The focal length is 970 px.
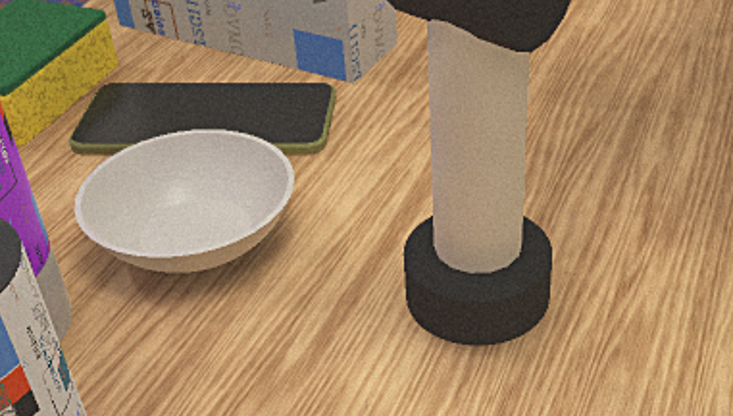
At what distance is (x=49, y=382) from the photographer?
0.345 meters

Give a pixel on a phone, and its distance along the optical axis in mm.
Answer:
[206,106], 607 mm

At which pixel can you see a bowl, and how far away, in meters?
(185, 199), 0.538 meters

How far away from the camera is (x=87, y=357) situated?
455 mm

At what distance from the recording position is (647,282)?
46.6 cm

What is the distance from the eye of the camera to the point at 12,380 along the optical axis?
1.074 ft

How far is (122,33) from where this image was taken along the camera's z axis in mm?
709
